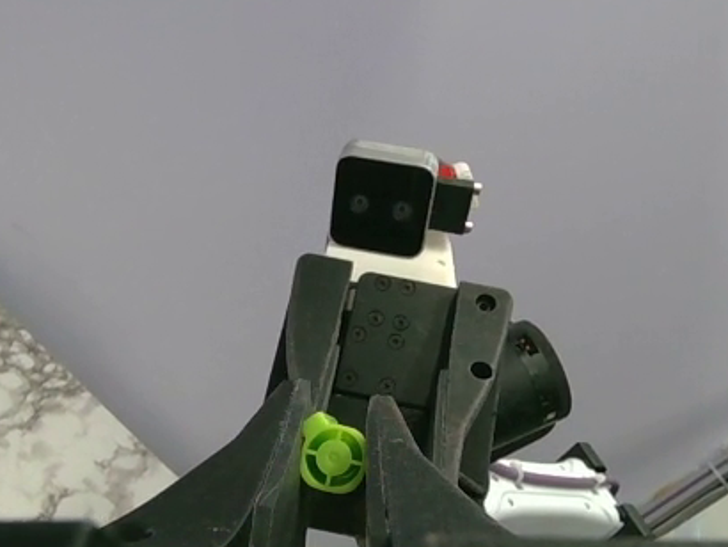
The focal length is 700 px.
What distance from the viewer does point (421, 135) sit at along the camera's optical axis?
78.0 centimetres

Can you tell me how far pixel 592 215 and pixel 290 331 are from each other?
2.020 feet

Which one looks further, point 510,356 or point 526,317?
point 526,317

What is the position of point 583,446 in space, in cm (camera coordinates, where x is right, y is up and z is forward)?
(18.1, -14.3, 56.6)

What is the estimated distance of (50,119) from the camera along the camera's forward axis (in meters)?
0.81

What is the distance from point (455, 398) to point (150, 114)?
67.1 centimetres

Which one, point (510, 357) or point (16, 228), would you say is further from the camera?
point (16, 228)

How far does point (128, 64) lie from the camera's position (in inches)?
31.00

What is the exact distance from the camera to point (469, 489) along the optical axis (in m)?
0.24

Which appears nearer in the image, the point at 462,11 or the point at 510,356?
the point at 510,356

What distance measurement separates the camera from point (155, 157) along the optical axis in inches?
31.91

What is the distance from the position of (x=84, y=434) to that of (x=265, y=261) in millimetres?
289

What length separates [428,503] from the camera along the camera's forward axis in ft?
0.27

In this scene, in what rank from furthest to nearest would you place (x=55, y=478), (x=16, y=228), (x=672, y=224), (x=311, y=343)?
(x=16, y=228) → (x=672, y=224) → (x=55, y=478) → (x=311, y=343)

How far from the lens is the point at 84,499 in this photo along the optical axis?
28.27 inches

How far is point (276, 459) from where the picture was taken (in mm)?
100

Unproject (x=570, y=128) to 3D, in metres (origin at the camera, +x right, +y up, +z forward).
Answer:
(0.224, 0.156, 0.767)

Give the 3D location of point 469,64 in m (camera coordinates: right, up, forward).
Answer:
(0.113, 0.222, 0.759)

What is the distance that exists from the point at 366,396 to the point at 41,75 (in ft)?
2.30

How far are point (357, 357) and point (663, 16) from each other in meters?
0.63

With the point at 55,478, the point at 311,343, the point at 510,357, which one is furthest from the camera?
the point at 55,478

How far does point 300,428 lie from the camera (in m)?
0.12

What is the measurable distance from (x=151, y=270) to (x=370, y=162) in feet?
2.02
